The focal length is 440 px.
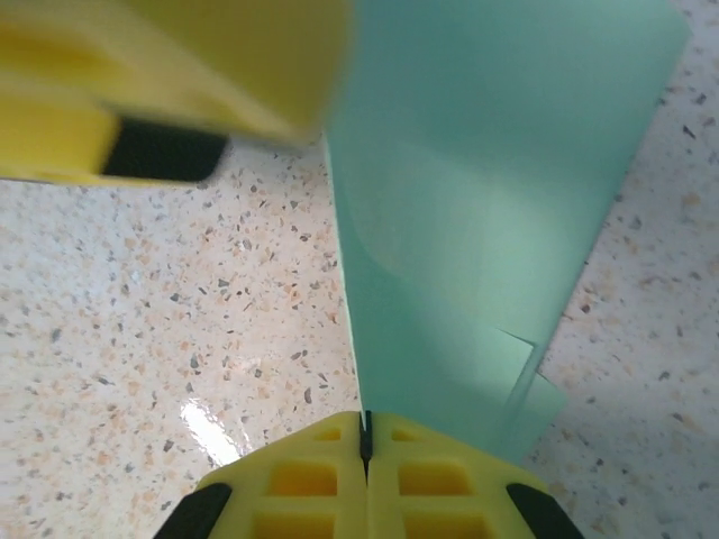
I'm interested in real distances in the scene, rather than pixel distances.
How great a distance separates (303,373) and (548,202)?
3.22 inches

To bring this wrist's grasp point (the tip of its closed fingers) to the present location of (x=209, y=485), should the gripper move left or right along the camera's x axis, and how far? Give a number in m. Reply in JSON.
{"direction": "left", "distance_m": 0.023}

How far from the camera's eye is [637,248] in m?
0.109

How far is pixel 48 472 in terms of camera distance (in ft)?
0.451

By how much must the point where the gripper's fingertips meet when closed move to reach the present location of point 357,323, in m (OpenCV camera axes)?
(-0.002, -0.021, 0.031)

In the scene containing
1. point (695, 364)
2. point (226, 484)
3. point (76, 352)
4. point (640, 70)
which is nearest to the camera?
point (226, 484)

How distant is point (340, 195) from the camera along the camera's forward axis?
13.7 centimetres

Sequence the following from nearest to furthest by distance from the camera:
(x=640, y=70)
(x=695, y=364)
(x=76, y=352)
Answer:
(x=695, y=364), (x=640, y=70), (x=76, y=352)

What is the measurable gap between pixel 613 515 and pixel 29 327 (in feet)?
0.616

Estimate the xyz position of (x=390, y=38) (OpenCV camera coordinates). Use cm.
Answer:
(1.0, -7.9, 14.7)

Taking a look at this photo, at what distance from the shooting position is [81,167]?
3.08 inches

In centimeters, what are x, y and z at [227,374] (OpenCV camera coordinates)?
(-4.0, 3.0, 13.0)

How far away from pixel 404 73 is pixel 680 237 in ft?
0.303

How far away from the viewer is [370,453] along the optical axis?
0.242ft

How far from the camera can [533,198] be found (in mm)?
120

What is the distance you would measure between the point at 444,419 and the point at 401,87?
0.102m

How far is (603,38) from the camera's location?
0.125 meters

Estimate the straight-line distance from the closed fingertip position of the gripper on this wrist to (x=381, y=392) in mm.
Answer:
25

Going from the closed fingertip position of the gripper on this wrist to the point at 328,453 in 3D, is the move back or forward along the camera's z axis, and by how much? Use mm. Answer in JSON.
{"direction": "back", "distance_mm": 21}

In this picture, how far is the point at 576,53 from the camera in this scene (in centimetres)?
12.6

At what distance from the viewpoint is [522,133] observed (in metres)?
0.125

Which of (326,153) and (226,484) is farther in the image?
(326,153)

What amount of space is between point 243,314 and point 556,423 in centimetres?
9.1

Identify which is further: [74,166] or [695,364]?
[695,364]

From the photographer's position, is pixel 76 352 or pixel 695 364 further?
pixel 76 352

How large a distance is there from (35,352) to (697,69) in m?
0.223

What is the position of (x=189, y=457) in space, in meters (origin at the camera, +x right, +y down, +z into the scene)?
(-0.050, 0.053, 0.126)
